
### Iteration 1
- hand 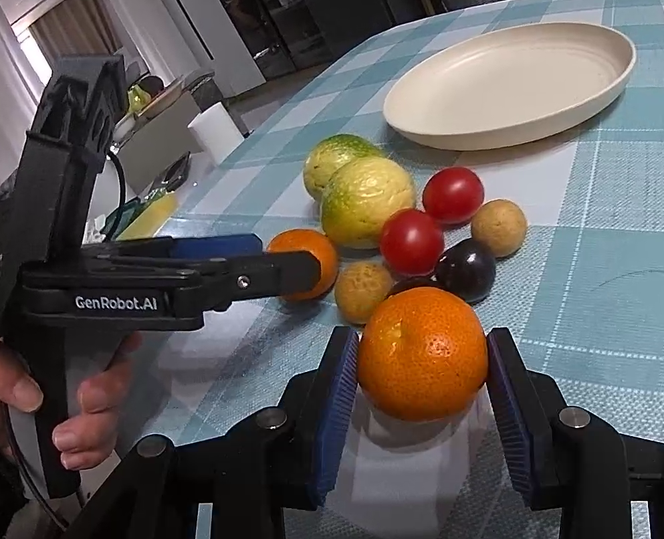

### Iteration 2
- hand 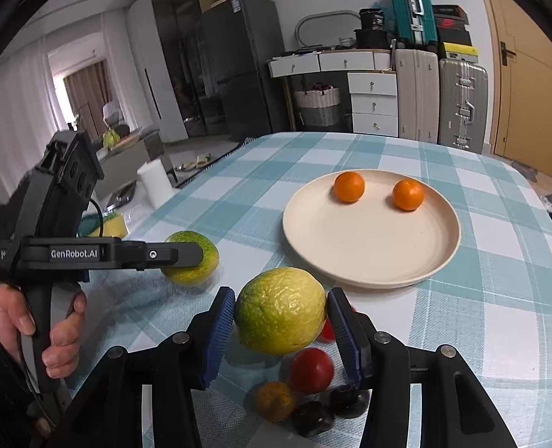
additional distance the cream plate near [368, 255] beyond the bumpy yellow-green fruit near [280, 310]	10.0 centimetres
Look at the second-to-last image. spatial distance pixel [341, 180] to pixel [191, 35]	363.5 centimetres
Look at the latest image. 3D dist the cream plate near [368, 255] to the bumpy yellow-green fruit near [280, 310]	12.9 centimetres
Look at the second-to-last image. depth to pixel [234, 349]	21.2 centimetres
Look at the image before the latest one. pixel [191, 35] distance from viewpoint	299.4 centimetres
